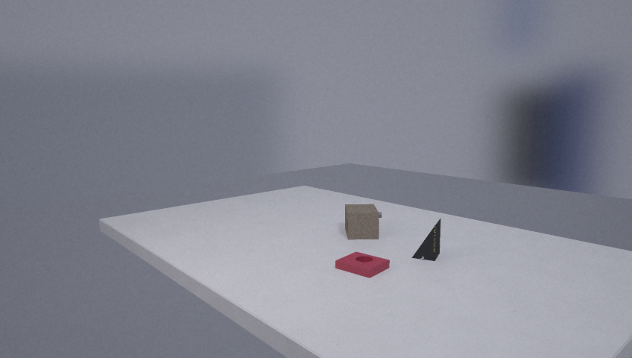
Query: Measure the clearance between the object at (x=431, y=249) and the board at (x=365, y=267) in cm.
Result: Around 6 centimetres.
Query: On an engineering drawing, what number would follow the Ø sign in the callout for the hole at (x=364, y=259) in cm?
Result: Around 3 centimetres.
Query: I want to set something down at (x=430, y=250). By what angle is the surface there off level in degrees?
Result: Around 90°.
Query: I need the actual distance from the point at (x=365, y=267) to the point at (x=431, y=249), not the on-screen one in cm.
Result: Around 13 centimetres.
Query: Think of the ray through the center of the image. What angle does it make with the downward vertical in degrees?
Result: Around 81°.
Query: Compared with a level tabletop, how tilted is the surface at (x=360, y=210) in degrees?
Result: Around 2°.
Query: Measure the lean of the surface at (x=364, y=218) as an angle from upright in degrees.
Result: Around 0°.
